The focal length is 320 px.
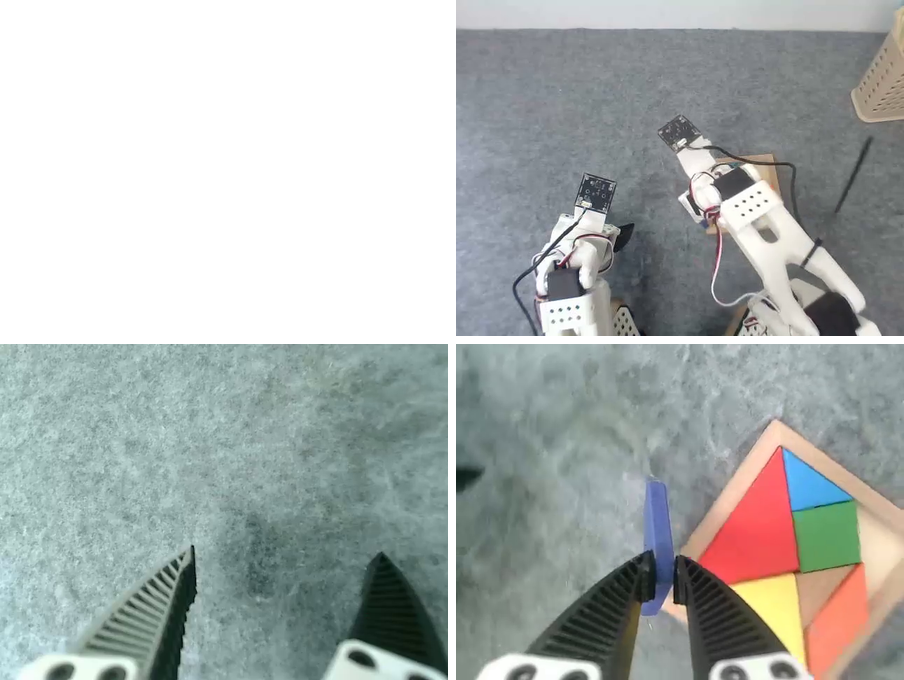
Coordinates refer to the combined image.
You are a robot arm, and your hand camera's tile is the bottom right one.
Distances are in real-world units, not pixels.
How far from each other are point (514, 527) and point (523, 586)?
3.5cm

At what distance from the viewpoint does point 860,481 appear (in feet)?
0.575

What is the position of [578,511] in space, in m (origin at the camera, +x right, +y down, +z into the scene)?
(-0.056, 0.002, 0.180)

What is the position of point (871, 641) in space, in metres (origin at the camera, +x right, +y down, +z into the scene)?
(0.120, 0.082, 0.196)

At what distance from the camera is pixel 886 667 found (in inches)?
7.80

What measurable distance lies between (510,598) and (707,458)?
139 mm

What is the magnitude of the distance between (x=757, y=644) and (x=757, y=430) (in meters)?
0.124

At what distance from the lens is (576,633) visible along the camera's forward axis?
0.282ft

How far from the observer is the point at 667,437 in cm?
17.6

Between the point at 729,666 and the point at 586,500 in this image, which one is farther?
the point at 586,500

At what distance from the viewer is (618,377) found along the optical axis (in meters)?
0.171

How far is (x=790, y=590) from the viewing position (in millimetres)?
182

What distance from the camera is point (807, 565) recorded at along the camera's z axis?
0.180 metres

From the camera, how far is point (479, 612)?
18.6 centimetres

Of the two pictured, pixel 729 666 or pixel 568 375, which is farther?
pixel 568 375

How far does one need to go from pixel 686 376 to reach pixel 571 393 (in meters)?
0.062
